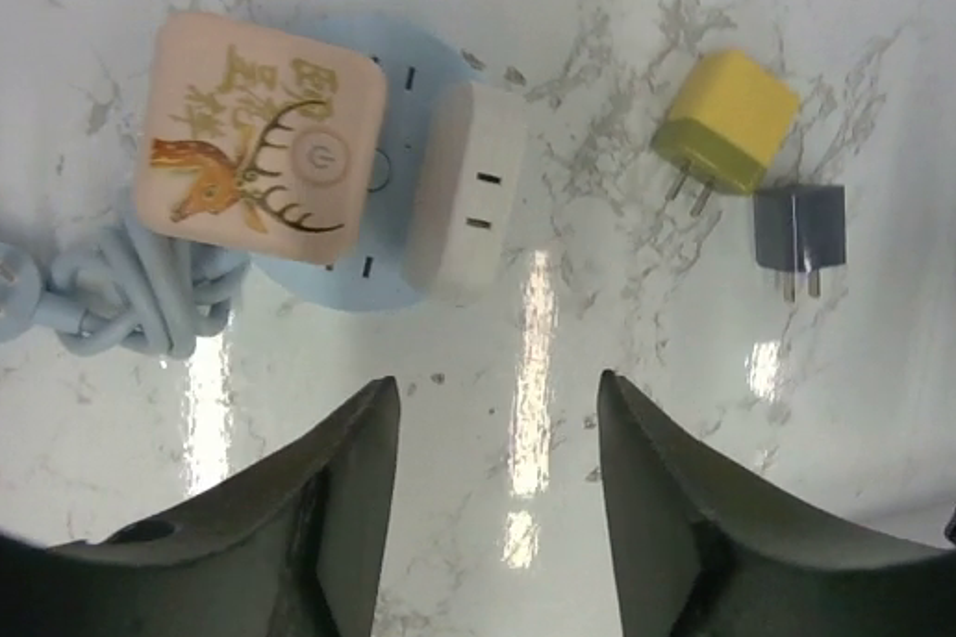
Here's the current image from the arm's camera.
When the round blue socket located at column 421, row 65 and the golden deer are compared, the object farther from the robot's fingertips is the round blue socket.
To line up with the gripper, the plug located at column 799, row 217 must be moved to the left in this image.
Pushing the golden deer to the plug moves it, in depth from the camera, farther
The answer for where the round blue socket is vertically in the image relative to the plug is up.
